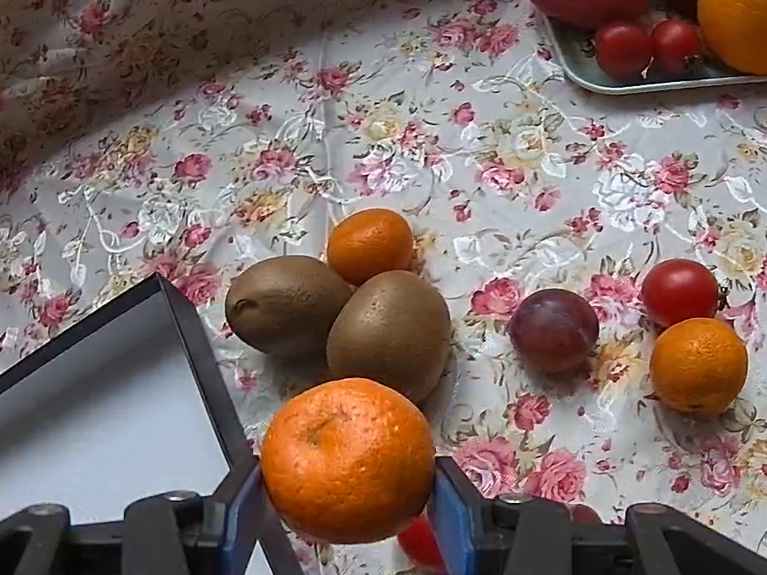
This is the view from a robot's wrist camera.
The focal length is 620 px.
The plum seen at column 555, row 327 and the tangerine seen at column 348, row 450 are 0.146 m apart.
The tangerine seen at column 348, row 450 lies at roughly 0.114 m from the camera.
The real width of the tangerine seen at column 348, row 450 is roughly 0.034 m.
